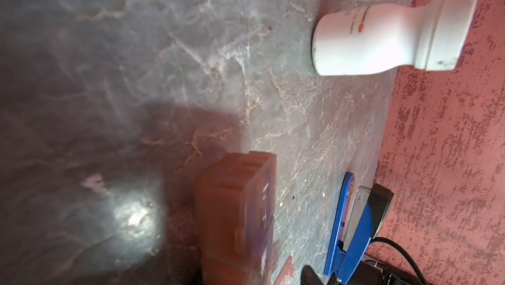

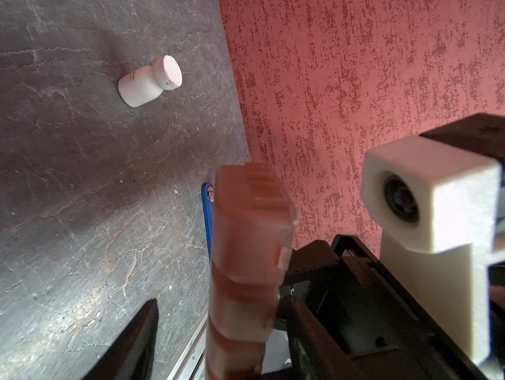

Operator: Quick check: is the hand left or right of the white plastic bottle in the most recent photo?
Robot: right
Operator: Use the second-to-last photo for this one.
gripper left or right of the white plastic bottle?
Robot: left
